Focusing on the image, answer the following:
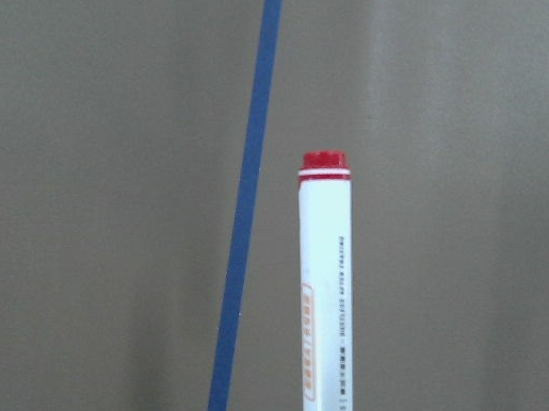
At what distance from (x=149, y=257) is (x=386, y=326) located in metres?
0.137

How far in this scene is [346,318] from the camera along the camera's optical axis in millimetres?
129

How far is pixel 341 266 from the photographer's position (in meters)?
0.129

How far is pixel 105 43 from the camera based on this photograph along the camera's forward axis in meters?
0.286

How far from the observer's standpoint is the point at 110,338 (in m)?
0.270

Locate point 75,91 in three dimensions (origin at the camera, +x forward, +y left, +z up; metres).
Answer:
(0.283, 0.111, 0.064)

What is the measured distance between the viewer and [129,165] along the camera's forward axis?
0.279 metres

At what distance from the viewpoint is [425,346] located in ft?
0.888

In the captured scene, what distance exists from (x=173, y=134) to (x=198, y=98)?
0.025 meters

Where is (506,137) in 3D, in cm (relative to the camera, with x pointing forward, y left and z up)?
(28.3, -13.4, 3.9)

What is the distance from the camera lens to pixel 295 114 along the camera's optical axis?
0.287 metres

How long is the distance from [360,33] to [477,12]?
0.071 m

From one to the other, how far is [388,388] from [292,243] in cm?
9.7

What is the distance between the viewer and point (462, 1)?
29.2 centimetres

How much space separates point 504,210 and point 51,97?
0.263 m

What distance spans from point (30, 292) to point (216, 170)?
121mm

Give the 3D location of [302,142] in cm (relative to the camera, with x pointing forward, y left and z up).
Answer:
(28.7, -1.6, 3.7)

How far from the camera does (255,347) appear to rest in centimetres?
27.5
